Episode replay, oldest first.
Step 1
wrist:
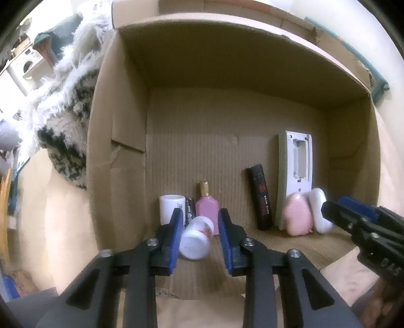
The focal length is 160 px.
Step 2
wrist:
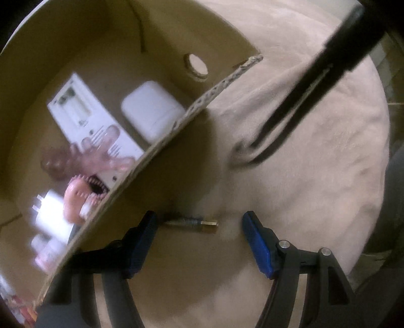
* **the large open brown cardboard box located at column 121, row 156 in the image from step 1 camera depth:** 0.107 m.
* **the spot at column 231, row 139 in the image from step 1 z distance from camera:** 0.174 m.
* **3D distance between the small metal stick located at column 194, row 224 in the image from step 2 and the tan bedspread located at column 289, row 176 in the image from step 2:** 0.082 m.
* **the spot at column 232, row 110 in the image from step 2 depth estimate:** 0.122 m.
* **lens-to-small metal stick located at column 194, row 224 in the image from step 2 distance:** 0.109 m.
